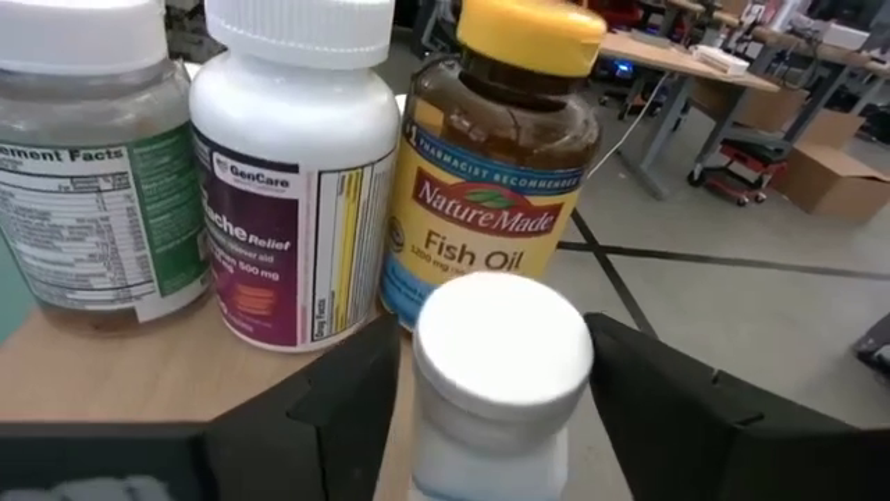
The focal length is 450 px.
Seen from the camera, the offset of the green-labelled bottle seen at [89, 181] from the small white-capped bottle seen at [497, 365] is 117 mm left, 43 mm up and 47 mm forward.
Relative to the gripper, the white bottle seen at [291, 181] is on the left.
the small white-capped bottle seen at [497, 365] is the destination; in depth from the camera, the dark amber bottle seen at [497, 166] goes closer
